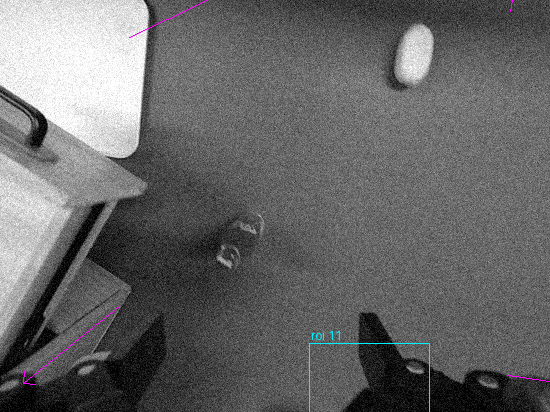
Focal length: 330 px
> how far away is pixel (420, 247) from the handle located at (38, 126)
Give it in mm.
My estimate is 581 mm.
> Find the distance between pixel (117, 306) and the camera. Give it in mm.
Pixel (117, 306) sits about 604 mm away.
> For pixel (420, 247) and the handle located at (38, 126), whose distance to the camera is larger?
Pixel (420, 247) sits farther back.
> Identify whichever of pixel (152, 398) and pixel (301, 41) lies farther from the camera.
Pixel (152, 398), it's more distant.
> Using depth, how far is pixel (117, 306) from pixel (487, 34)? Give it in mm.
Just about 787 mm.
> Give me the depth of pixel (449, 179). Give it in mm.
Around 571 mm.
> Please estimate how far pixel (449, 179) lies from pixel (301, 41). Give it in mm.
Approximately 346 mm.
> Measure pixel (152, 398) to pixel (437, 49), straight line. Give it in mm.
Looks like 850 mm.
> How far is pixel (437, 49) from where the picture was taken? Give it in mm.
Close to 535 mm.
